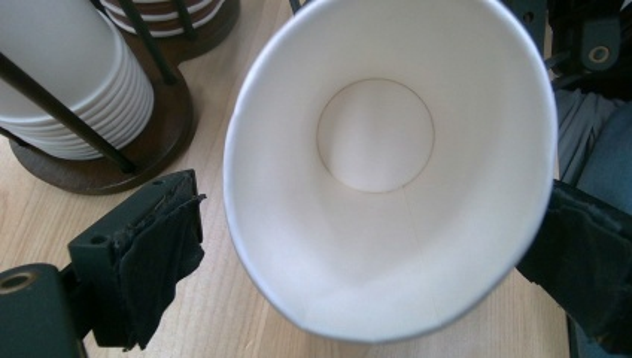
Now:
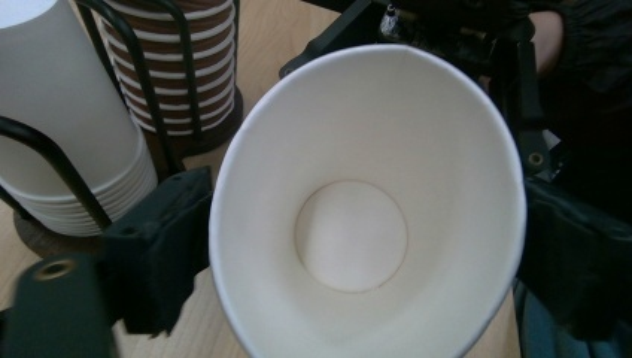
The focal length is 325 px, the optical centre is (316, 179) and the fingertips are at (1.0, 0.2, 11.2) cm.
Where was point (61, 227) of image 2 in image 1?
[59, 151]
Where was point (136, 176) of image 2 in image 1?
[124, 86]
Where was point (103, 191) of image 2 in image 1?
[87, 107]
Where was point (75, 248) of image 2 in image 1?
[82, 172]
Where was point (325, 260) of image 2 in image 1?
[350, 163]
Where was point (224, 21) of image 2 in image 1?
out of view
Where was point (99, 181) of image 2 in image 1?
[78, 97]
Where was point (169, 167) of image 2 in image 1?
[163, 76]
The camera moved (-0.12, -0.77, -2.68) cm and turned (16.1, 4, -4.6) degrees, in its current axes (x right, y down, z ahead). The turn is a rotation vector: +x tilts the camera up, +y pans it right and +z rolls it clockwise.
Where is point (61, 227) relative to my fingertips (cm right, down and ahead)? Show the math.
Match in image 1: (59, 151)
Lens distortion: small
Corrected for the turn = (59, 151) rotated by (-16.1, -4, 4.6) degrees = (18, 221)
Disparity in x = 18 − 61 = -43 px
Pixels from centre = 18 − 316 = -298 px
Depth = (focal length × move right − pixels from centre × move ahead) / disparity = (325 × (-0.12) − (-298) × (-2.68)) / (-43) = (-39 − 798.64) / (-43) = -837.64 / (-43) = 19.5 cm
Right of the camera = (x − centre x) × depth / focal length = (61 − 316) × 19.5 / 325 = -15.3 cm
Down from the camera = (y − centre y) × depth / focal length = (227 − 179) × 19.5 / 325 = 2.9 cm
Offset = (right, down, depth) − fingertips = (-15.3, 2.9, 19.5) − (1.0, 0.2, 11.2) = (-16.3, 2.7, 8.3) cm
Between the fingers? no
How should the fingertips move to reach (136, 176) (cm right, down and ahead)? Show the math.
Match in image 1: (124, 86)
Lens distortion: small
Corrected for the turn = (124, 86) rotated by (-16.1, -4, 4.6) degrees = (106, 162)
Disparity in x = 106 − 136 = -30 px
Pixels from centre = 106 − 316 = -210 px
Depth = (focal length × move right − pixels from centre × move ahead) / disparity = (325 × (-0.12) − (-210) × (-2.68)) / (-30) = (-39 − 562.8) / (-30) = -601.8 / (-30) = 20.1 cm
Right of the camera = (x − centre x) × depth / focal length = (136 − 316) × 20.1 / 325 = -11.1 cm
Down from the camera = (y − centre y) × depth / focal length = (176 − 179) × 20.1 / 325 = -0.2 cm
Offset = (right, down, depth) − fingertips = (-11.1, -0.2, 20.1) − (1.0, 0.2, 11.2) = (-12.1, -0.4, 8.9) cm
Between the fingers? no
